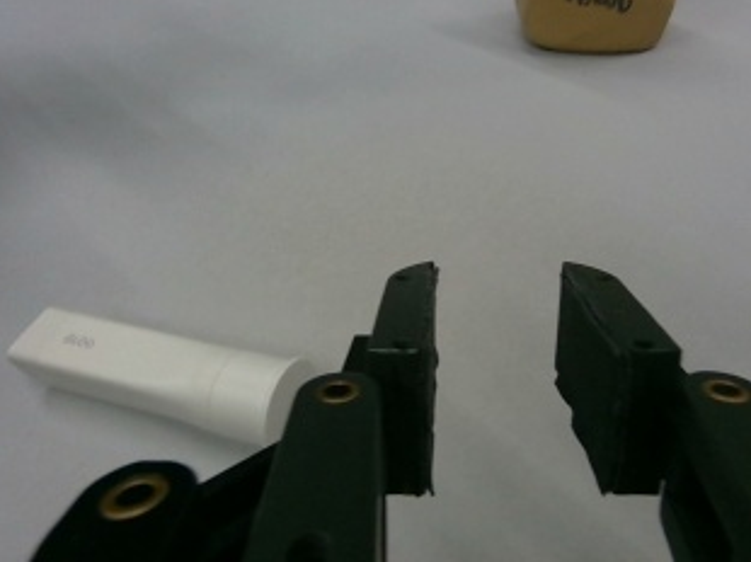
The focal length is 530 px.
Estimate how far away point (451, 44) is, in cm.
29.5
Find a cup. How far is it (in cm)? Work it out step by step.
Pixel: (594, 10)
Edge pixels: (519, 16), (669, 16)
Apparent size = 669 - 519 = 150 px
Real size ≈ 7.6 cm
Distance = focal length · real size / apparent size = 530 · 7.6 / 150 = 26.9 cm
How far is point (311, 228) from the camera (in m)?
0.207
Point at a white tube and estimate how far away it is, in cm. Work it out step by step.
Pixel: (151, 369)
Edge pixels: (149, 413), (165, 332)
Apparent size = √((165 - 149)² + (413 - 332)²) = 83 px
Real size ≈ 2.2 cm
Distance = focal length · real size / apparent size = 530 · 2.2 / 83 = 14.0 cm
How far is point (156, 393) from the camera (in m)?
0.140
